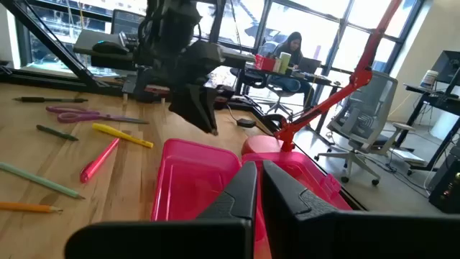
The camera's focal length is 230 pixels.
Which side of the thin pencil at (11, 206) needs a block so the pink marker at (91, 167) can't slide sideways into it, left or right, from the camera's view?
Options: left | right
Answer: right
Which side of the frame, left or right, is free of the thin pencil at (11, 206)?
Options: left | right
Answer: right
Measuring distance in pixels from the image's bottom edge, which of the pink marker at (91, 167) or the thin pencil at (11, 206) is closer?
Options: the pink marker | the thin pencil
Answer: the thin pencil
